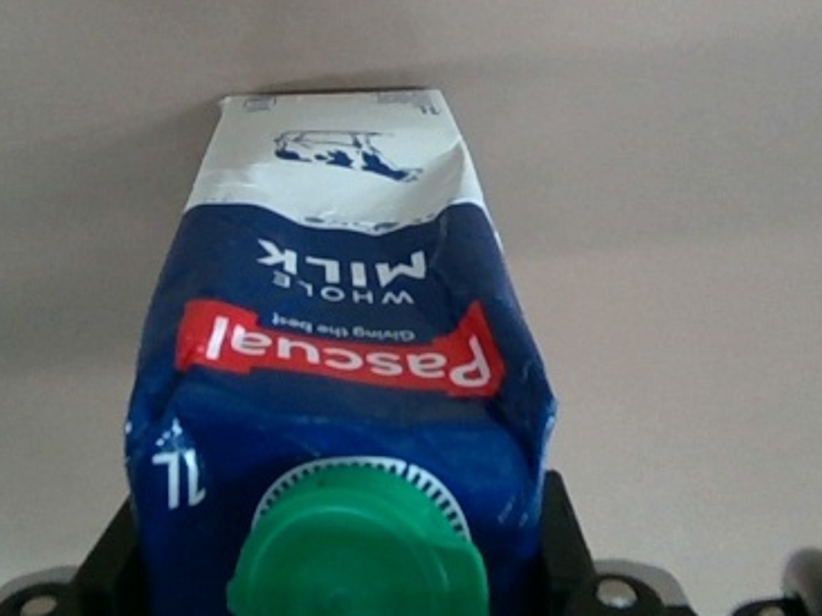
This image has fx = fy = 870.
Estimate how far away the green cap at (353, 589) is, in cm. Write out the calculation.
Real size: about 3.4 cm
Edge pixels: (227, 589), (488, 589)
Size in pixels = 488 - 227 = 261 px
Distance = focal length * real size / size in pixels = 870 * 3.4 / 261 = 11.3 cm
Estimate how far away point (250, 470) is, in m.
0.115
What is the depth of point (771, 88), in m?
0.319
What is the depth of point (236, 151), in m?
0.217
